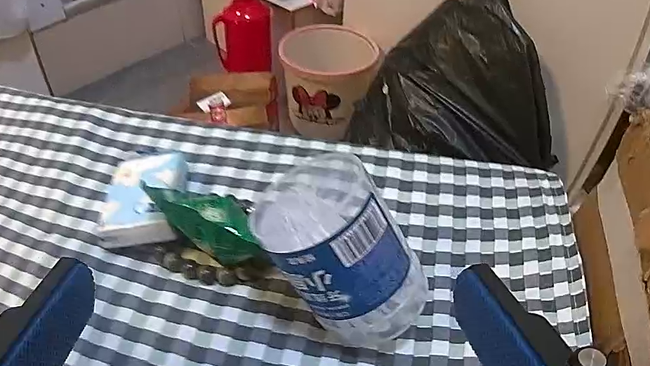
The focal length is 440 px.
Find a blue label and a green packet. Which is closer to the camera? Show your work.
Blue label: pixel (352, 273), depth ≈ 18.1 cm
Green packet: pixel (212, 223), depth ≈ 23.4 cm
Comparison: 18.1 < 23.4
Closer: blue label
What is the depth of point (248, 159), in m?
0.332
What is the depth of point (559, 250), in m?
0.236
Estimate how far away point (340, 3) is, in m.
1.062
